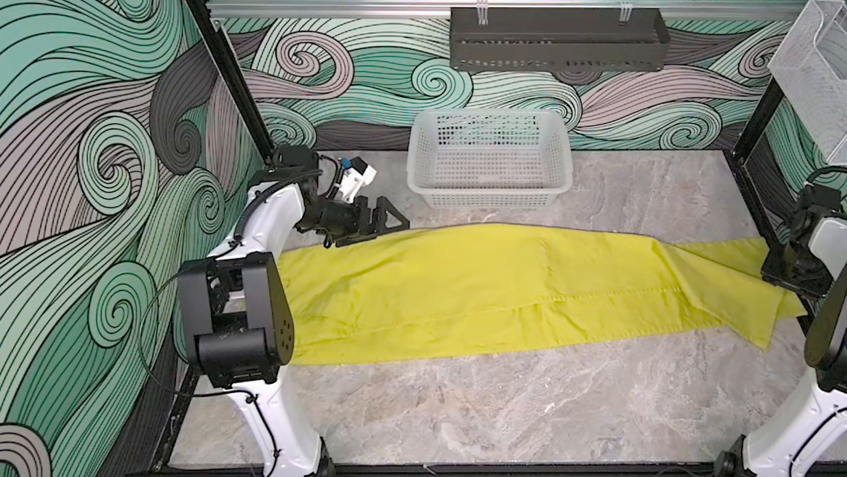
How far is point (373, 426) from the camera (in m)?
0.830
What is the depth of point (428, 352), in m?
0.905
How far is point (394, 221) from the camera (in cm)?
111.0
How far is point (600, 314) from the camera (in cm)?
95.9
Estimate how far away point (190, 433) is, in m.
0.820
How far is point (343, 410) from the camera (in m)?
0.842
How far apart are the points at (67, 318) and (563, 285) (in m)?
0.792
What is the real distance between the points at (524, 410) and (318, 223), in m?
0.465
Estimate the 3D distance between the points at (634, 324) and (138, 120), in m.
0.932
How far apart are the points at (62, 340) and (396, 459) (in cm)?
49.8
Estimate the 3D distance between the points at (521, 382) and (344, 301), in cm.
36.0
